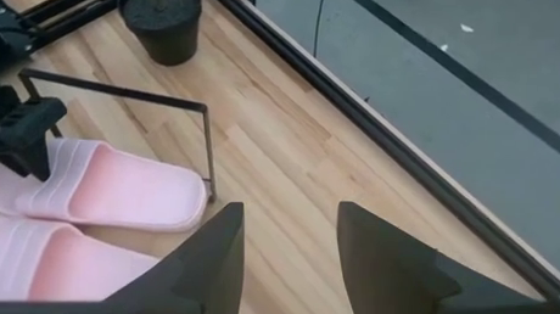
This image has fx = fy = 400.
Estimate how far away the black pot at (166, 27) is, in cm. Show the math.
True size ≈ 10.5 cm
Opposite edges: (134, 33), (199, 1)
Apparent size = √((199 − 134)² + (33 − 1)²) = 72 px
Depth = focal length × true size ÷ apparent size = 400 × 10.5 ÷ 72 = 58.3 cm
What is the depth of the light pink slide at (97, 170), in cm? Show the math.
True size ≈ 9.3 cm
Opposite edges: (92, 224), (100, 141)
Apparent size = √((100 − 92)² + (224 − 141)²) = 83 px
Depth = focal length × true size ÷ apparent size = 400 × 9.3 ÷ 83 = 44.8 cm
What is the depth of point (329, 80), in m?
0.606
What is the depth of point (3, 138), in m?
0.338
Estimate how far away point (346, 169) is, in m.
0.547
